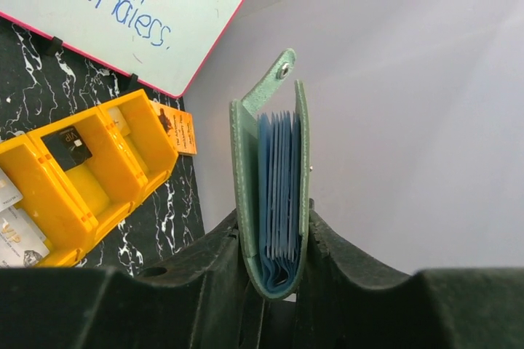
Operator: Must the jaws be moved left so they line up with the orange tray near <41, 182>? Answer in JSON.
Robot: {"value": true}
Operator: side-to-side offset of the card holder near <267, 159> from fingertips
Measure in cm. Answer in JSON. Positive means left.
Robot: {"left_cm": 0.2}
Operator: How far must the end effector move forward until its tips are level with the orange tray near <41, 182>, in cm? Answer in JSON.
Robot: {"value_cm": 15.9}
